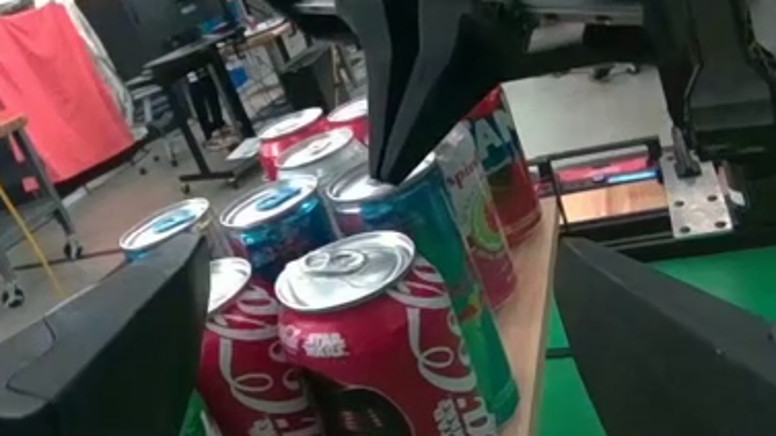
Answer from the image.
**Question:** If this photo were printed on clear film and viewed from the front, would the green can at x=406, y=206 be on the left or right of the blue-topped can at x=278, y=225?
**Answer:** right

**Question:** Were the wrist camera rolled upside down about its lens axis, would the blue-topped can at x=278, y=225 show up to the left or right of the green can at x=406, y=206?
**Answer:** right

